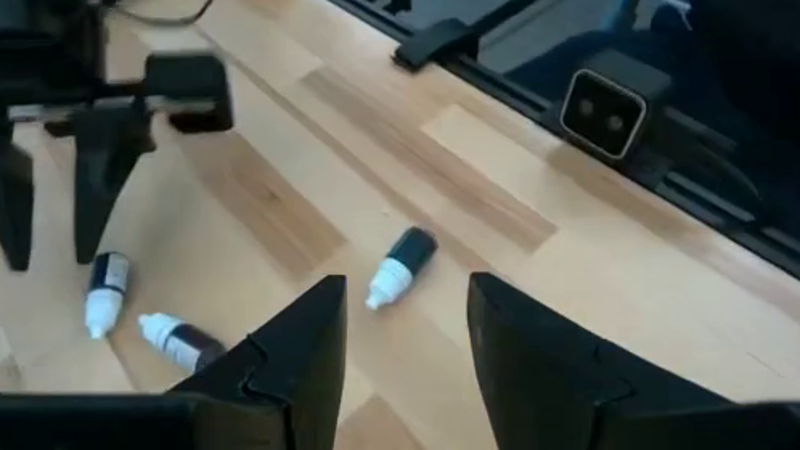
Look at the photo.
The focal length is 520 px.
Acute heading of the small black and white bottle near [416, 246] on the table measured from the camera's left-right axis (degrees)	57
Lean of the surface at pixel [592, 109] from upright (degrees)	7
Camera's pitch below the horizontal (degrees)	55
